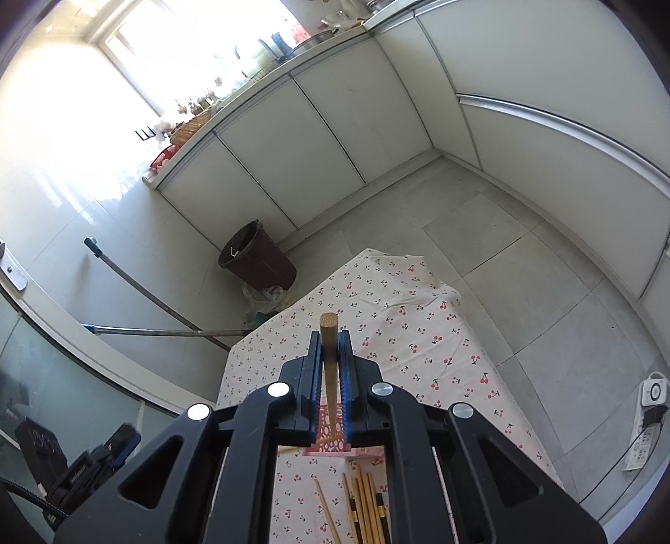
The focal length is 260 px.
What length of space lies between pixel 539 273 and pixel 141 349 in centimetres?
118.9

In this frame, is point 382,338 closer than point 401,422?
No

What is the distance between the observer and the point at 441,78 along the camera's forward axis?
0.61 metres

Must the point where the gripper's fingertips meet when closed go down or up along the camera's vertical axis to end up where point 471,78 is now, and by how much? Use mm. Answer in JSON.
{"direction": "up", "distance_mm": 595}

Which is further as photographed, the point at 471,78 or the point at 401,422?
the point at 471,78

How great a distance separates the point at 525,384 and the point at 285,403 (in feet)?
2.07

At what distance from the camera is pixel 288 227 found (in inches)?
50.40

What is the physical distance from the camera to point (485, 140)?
654 mm

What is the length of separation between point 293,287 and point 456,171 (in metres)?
0.94

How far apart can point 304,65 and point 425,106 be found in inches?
21.10

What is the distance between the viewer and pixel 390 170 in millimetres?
1175

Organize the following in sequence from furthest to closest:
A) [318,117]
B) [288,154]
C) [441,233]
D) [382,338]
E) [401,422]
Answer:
[288,154], [318,117], [441,233], [382,338], [401,422]

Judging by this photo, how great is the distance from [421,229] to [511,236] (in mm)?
357

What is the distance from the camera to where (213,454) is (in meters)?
0.05

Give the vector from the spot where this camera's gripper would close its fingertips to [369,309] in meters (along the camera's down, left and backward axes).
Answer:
(0.027, -0.075, -0.371)

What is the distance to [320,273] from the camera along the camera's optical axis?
1130mm

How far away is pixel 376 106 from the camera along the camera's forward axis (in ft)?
3.12

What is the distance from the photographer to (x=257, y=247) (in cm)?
102.0

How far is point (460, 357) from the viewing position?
0.34 m

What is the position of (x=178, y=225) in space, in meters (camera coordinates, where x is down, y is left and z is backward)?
(-0.242, 0.725, -1.059)

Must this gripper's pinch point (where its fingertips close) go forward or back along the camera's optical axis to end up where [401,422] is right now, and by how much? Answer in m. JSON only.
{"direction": "back", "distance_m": 0.071}

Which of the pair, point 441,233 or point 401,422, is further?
point 441,233

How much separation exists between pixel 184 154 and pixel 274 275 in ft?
2.31

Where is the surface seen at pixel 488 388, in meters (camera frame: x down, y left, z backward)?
(0.158, -0.223, -0.289)

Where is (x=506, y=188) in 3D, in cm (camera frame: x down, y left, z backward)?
(-33.1, -66.2, -76.4)

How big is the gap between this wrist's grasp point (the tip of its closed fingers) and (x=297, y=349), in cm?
43.1

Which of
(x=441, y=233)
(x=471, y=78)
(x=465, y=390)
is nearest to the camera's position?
(x=465, y=390)
